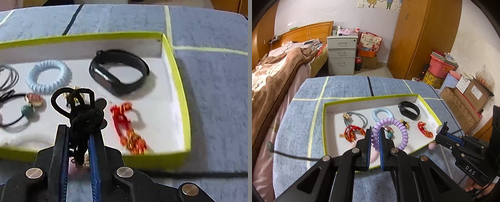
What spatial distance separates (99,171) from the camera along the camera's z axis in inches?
3.31

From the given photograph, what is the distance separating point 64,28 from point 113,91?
0.16 metres

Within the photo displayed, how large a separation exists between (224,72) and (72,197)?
214 mm

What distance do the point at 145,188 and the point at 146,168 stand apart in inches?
3.80

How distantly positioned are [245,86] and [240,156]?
90mm

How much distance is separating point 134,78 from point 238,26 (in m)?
0.21

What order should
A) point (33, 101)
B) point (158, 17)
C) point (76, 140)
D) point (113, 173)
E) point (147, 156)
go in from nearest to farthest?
point (113, 173), point (76, 140), point (147, 156), point (33, 101), point (158, 17)

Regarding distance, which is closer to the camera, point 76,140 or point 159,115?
point 76,140

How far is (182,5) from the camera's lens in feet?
4.58

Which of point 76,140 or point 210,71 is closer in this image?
point 76,140

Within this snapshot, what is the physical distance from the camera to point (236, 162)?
0.555ft

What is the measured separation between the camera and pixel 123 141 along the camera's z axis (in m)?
0.18

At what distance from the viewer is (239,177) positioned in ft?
0.53

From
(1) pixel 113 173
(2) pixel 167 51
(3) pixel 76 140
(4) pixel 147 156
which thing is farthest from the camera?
(2) pixel 167 51

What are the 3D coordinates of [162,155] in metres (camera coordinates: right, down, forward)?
(0.029, 0.039, 0.149)

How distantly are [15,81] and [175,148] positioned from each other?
0.20 m

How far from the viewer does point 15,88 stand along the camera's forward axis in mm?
231

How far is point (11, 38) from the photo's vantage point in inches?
12.04

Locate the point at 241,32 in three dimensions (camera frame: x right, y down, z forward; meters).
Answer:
(0.194, -0.100, 0.291)

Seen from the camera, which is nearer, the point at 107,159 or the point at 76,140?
the point at 107,159

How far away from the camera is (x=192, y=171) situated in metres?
0.17

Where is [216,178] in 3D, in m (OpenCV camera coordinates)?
(0.082, 0.067, 0.162)

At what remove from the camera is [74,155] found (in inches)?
4.68
